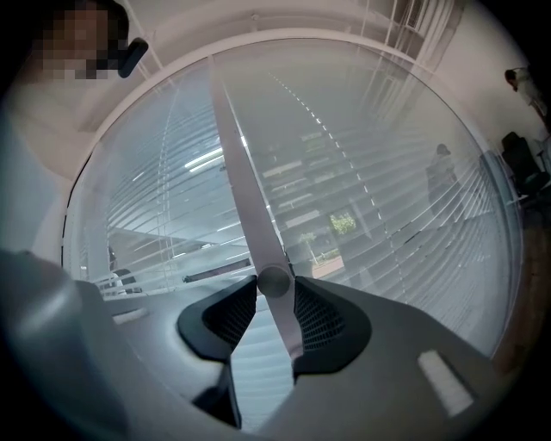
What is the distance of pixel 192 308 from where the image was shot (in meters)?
0.06

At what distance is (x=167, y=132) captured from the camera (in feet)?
0.75

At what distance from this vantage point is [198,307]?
56 mm

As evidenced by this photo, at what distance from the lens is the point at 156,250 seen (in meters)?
0.16

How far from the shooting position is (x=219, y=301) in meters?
0.06
